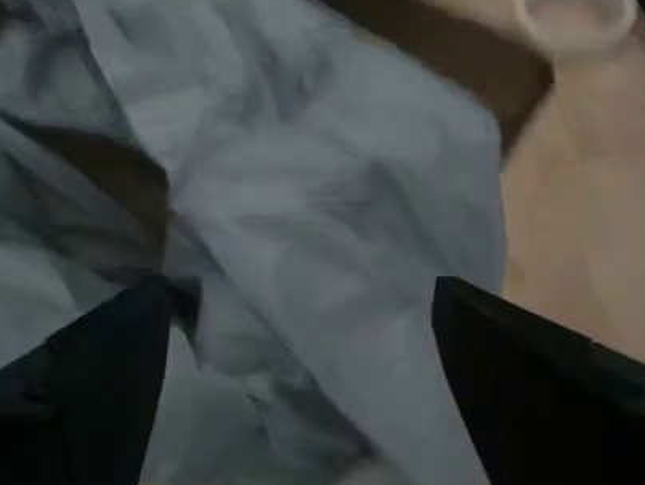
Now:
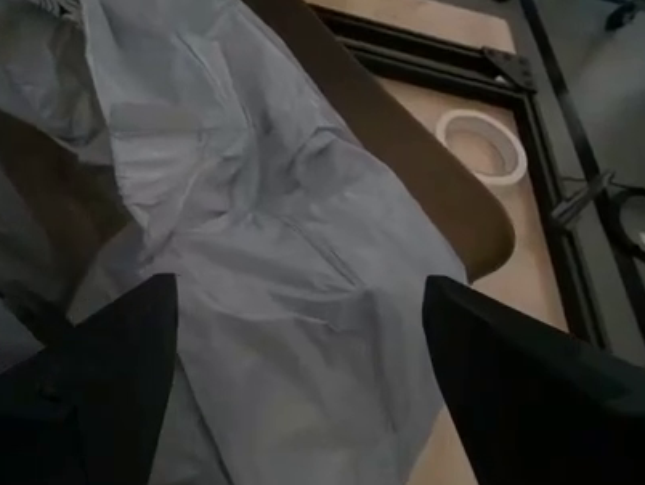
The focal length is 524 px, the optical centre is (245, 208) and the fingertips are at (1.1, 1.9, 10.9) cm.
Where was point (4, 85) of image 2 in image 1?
[57, 106]
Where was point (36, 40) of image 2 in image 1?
[69, 61]
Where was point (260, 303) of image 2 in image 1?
[275, 199]
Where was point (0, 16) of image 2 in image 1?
[38, 53]
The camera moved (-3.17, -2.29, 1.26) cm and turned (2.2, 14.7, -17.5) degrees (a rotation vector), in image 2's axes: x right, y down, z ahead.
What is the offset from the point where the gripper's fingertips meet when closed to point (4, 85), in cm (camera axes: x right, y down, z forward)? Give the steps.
In image 1: (57, 106)
Lens distortion: small
Without the rotation = (57, 106) rotated by (-2.2, -14.7, 17.5) degrees = (-65, 35)
Shift in x = -65 - 4 = -69 px
Pixels from centre = -65 - 245 = -310 px
Depth = (focal length * move right - pixels from centre * move ahead) / shift = (524 * (-3.17) - (-310) * 1.26) / (-69) = (-1661.08 - (-390.6)) / (-69) = -1270.48 / (-69) = 18.4 cm
Right of the camera: about -8.6 cm
Down from the camera: about -4.4 cm
From the fingertips = (right, down, depth) - fingertips = (-8.6, -4.4, 18.4) - (1.1, 1.9, 10.9) = (-9.7, -6.3, 7.5) cm
Would closing now pinch that exact spot? no
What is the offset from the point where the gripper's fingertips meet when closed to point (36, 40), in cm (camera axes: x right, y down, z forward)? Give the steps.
In image 1: (69, 61)
Lens distortion: small
Without the rotation = (69, 61) rotated by (-2.2, -14.7, 17.5) degrees = (-34, -6)
Shift in x = -34 - 36 = -70 px
Pixels from centre = -34 - 245 = -279 px
Depth = (focal length * move right - pixels from centre * move ahead) / shift = (524 * (-3.17) - (-279) * 1.26) / (-70) = (-1661.08 - (-351.54)) / (-70) = -1309.54 / (-70) = 18.7 cm
Right of the camera = (x - centre x) * depth / focal length = (36 - 245) * 18.7 / 524 = -7.5 cm
Down from the camera = (y - centre y) * depth / focal length = (40 - 208) * 18.7 / 524 = -6.0 cm
From the fingertips = (right, down, depth) - fingertips = (-7.5, -6.0, 18.7) - (1.1, 1.9, 10.9) = (-8.6, -7.9, 7.8) cm
Would closing now pinch that exact spot? no
